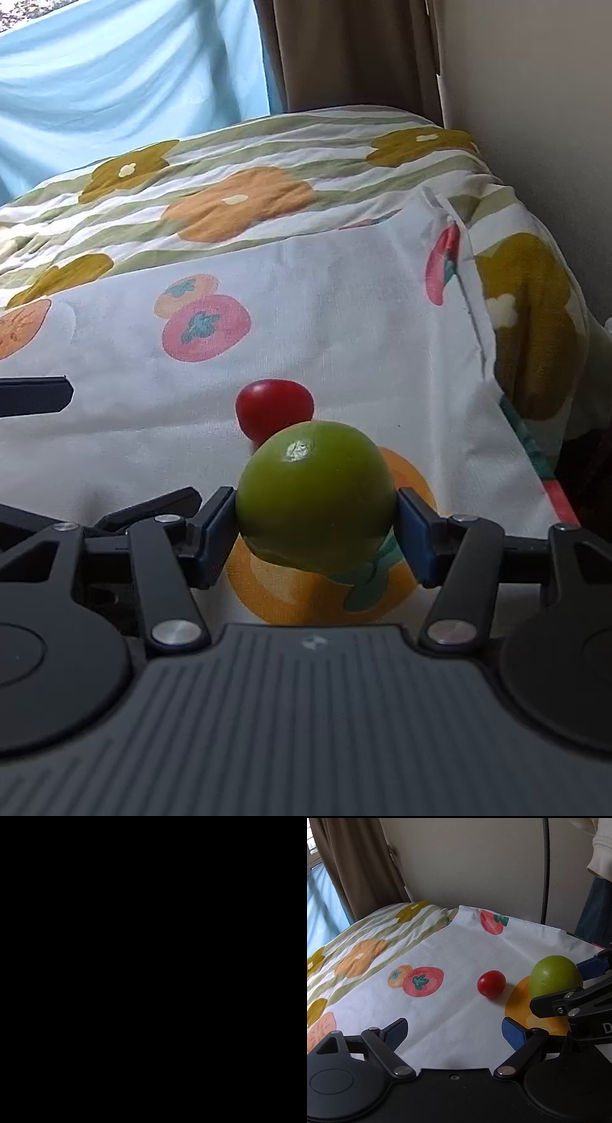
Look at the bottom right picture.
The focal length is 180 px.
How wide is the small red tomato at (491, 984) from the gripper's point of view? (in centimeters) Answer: roughly 3.0cm
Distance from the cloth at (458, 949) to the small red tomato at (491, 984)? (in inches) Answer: The distance is about 4.3in.
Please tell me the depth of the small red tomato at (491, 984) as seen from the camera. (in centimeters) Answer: It's roughly 18.4cm from the lens.
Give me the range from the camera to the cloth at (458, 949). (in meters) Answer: It's roughly 0.273m from the lens.
